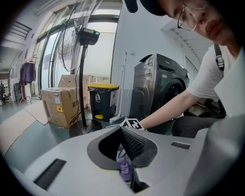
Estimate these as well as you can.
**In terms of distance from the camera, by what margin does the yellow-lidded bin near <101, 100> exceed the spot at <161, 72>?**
approximately 37.9 cm

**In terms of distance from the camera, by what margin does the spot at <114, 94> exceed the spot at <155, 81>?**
approximately 46.3 cm

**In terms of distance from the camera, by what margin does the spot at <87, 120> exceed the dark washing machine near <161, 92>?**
approximately 33.9 cm

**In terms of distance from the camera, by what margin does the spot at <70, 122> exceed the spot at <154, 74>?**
approximately 18.2 cm

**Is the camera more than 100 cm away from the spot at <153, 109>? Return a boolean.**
false

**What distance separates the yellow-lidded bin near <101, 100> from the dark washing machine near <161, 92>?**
approximately 66.8 cm

